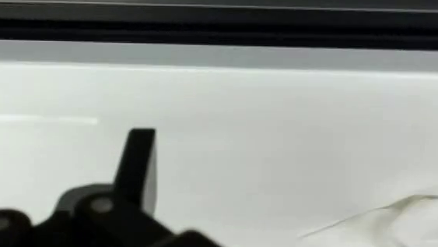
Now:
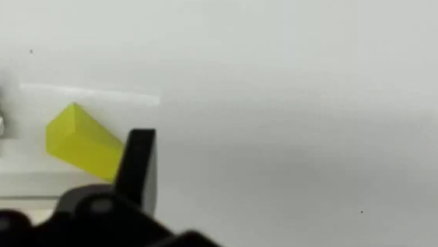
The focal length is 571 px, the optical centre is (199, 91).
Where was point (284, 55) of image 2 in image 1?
[108, 148]
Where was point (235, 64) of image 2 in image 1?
[65, 158]
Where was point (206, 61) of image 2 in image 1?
[38, 158]
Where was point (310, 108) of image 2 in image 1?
hidden
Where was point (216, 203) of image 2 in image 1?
out of view
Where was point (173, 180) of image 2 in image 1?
out of view
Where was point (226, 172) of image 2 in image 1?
out of view
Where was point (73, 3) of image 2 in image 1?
out of view
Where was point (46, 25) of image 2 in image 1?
out of view
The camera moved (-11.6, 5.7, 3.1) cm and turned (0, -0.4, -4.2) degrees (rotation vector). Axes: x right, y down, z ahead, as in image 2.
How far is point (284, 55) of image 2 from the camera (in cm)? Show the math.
Match in image 1: (108, 148)
Lens distortion: small
Corrected for the turn = (108, 148) rotated by (0, 0.4, 4.2) degrees = (108, 141)
Shift in x = 108 − 284 = -176 px
Pixels from centre = 108 − 199 = -91 px
Depth = (focal length × move right − pixels from centre × move ahead) / shift = (571 × (-11.6) − (-91) × 3.1) / (-176) = (-6623.6 − (-282.1)) / (-176) = -6341.5 / (-176) = 36.0 cm
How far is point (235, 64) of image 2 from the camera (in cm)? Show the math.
Match in image 1: (65, 158)
Lens distortion: small
Corrected for the turn = (65, 158) rotated by (0, 0.4, 4.2) degrees = (65, 148)
Shift in x = 65 − 235 = -170 px
Pixels from centre = 65 − 199 = -134 px
Depth = (focal length × move right − pixels from centre × move ahead) / shift = (571 × (-11.6) − (-134) × 3.1) / (-170) = (-6623.6 − (-415.4)) / (-170) = -6208.2 / (-170) = 36.5 cm
